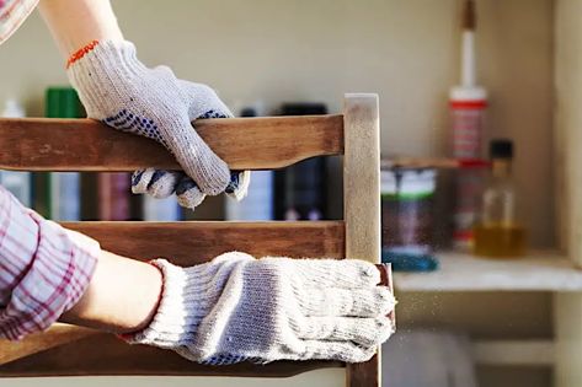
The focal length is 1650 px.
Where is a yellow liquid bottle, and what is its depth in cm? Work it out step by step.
Location: (500, 210)
Edge pixels: (498, 257), (501, 140)
Apparent span = √((501 - 498)² + (257 - 140)²) = 117 px
Actual span ≈ 18.2 cm
Distance from the camera = focal length · actual span / apparent span = 1650 · 18.2 / 117 = 256.7 cm
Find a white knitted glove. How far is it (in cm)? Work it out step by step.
Location: (270, 311)
Edge pixels: (127, 336), (393, 306)
Apparent span = √((393 - 127)² + (336 - 306)²) = 268 px
Actual span ≈ 20.6 cm
Distance from the camera = focal length · actual span / apparent span = 1650 · 20.6 / 268 = 126.8 cm
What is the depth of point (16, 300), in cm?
113.6
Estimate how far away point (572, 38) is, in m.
2.452
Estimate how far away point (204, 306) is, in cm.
126.0
